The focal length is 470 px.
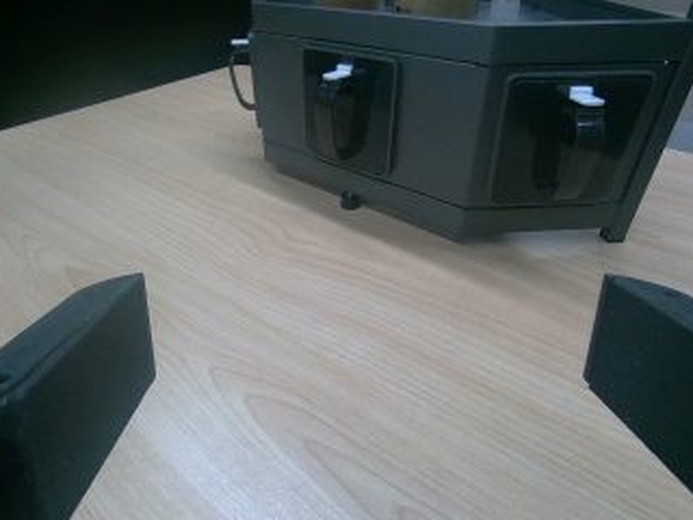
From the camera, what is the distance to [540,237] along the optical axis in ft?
1.113

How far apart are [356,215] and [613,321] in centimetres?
28.4

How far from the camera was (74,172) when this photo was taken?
446 millimetres

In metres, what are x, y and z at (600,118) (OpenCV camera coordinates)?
(0.137, -0.076, 0.257)

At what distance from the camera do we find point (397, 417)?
21.6cm

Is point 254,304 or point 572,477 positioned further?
point 254,304

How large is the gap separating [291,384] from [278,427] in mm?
25

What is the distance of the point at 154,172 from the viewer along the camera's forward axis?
44.2 cm

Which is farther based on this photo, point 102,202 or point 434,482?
point 102,202

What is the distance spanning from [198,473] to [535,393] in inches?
6.20

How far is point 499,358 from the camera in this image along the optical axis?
0.245 meters

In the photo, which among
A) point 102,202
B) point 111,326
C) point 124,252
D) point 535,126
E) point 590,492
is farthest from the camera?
point 102,202

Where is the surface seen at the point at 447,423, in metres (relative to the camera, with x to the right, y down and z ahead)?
(0.045, 0.073, 0.213)

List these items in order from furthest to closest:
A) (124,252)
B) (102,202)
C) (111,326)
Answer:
(102,202) > (124,252) > (111,326)

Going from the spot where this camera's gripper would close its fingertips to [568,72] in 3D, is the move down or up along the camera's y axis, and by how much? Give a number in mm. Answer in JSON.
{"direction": "up", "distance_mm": 109}

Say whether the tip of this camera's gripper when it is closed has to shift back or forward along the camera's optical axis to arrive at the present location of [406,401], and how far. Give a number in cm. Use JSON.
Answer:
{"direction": "forward", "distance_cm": 11.0}

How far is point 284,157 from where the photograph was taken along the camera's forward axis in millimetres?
409

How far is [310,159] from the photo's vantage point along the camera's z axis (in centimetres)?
38.7

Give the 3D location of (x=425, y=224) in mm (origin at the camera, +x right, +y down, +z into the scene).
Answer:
(59, -27, 356)

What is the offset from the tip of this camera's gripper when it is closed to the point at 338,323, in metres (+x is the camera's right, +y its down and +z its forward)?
(-0.008, 0.030, 0.155)

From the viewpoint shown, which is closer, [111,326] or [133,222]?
[111,326]

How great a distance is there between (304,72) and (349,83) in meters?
0.051

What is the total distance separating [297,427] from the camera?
8.30 inches

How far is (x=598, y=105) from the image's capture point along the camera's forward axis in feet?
0.830

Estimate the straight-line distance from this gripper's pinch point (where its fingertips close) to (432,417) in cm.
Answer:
12.7

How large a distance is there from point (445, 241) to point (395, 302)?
7.6 cm

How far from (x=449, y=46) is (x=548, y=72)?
5.6cm
